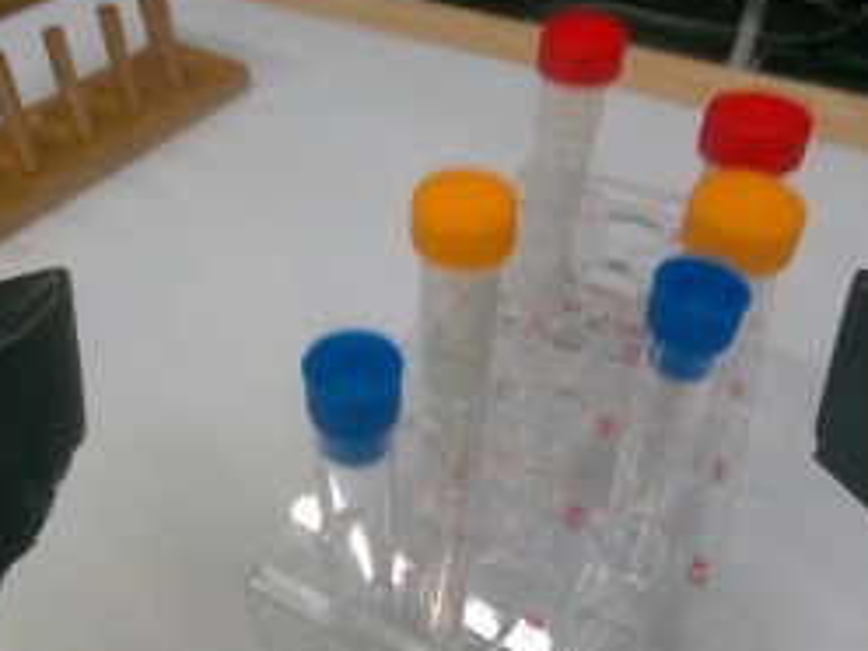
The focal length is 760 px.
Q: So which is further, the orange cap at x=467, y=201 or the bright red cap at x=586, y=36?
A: I think the bright red cap.
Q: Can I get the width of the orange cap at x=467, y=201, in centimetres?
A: My estimate is 1.9 cm.
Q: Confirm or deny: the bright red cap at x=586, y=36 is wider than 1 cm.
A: Yes.
